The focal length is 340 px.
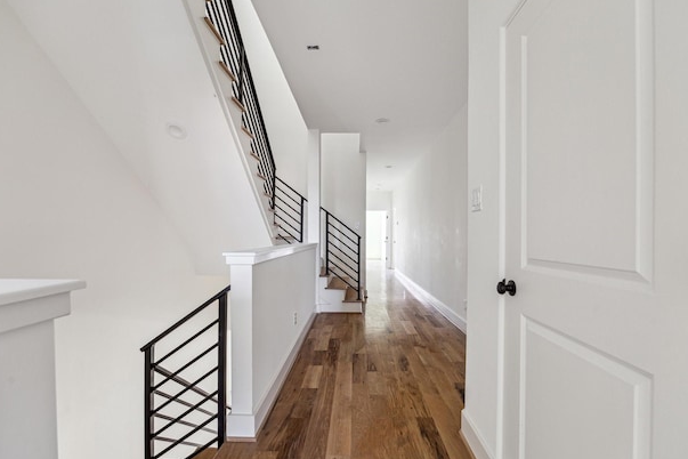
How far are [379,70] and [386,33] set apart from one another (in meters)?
0.51

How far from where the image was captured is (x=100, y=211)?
323cm

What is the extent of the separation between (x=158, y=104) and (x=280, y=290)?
162cm

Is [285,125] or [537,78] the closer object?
[537,78]

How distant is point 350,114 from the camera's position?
4.04 meters

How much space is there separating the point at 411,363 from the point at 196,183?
8.19 feet

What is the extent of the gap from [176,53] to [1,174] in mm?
1444

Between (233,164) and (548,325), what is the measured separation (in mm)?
2589

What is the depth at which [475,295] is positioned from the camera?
1684mm

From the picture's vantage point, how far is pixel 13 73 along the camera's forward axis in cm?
230

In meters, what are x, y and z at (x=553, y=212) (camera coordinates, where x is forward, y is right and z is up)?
(1.06, 0.66, 0.05)

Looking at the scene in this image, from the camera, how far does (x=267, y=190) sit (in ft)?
13.0

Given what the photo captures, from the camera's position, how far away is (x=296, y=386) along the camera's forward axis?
2.42 metres

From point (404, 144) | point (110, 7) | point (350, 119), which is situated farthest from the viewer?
point (404, 144)

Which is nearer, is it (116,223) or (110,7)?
(110,7)

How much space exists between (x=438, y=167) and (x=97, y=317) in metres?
4.51

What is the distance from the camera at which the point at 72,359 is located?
3.26 meters

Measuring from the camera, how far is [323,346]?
331 centimetres

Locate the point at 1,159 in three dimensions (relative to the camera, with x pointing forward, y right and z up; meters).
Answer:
(2.32, -2.27, 0.46)

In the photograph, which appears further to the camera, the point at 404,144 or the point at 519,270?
the point at 404,144

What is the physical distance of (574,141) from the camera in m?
0.96

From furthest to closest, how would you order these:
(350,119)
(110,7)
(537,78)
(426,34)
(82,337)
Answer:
(350,119), (82,337), (426,34), (110,7), (537,78)

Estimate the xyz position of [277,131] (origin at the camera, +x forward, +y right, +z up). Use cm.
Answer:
(584, -112, 165)
